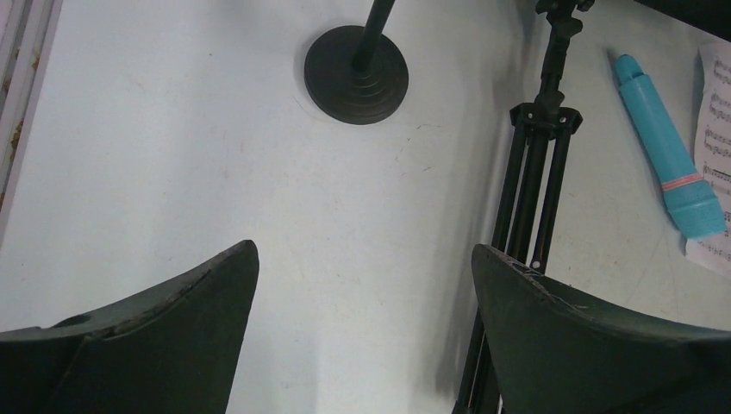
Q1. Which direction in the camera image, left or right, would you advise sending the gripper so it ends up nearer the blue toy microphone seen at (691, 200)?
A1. right

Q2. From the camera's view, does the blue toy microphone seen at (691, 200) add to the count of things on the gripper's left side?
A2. no

